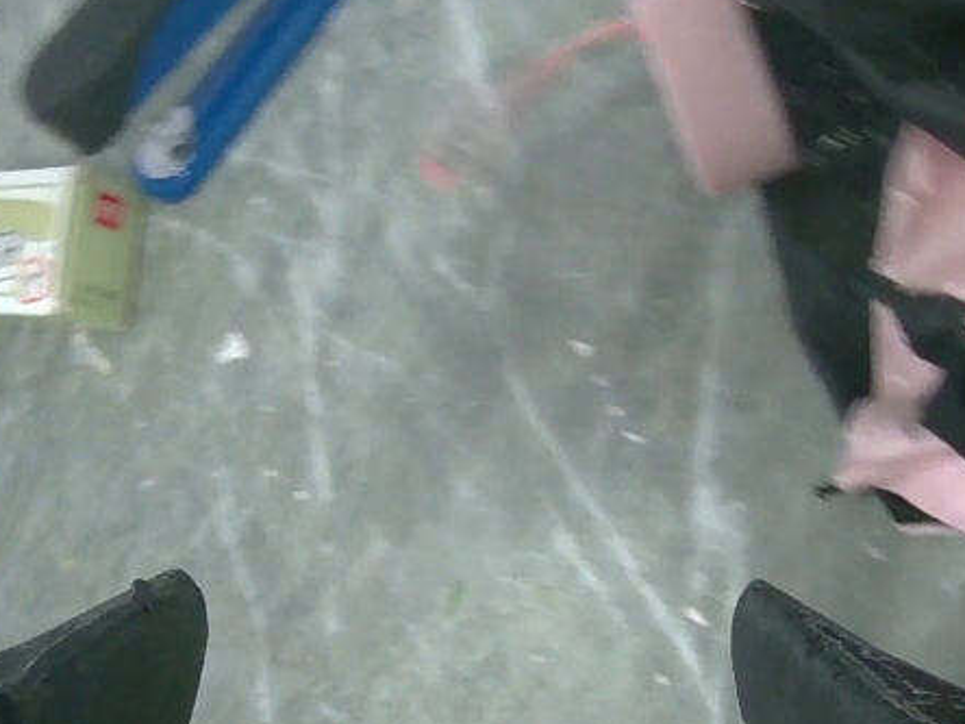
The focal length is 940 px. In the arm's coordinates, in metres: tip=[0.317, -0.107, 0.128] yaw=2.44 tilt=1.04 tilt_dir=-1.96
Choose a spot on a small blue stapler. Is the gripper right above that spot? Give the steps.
Small blue stapler: at (124, 40)
Where the gripper would land: (691, 578)
Error right in the image: about -0.163 m
Error up in the image: about 0.166 m
Image right, in the arm's axes = (cos(yaw), sin(yaw)) = (cos(2.44), sin(2.44)) = (-0.764, 0.645)
Image up, in the arm's axes = (-sin(yaw), cos(yaw)) = (-0.645, -0.764)
Move = error right * image right + error up * image up = -0.163 * (-0.764, 0.645) + 0.166 * (-0.645, -0.764) = (0.017, -0.232) m
Target = tip + move = (0.317, -0.107) + (0.017, -0.232) = (0.334, -0.339) m
Distance to move = sqrt(0.017^2 + (-0.232)^2) = 0.233 m
Lined up (within 0.02 m)? 0.233 >= 0.02, so no
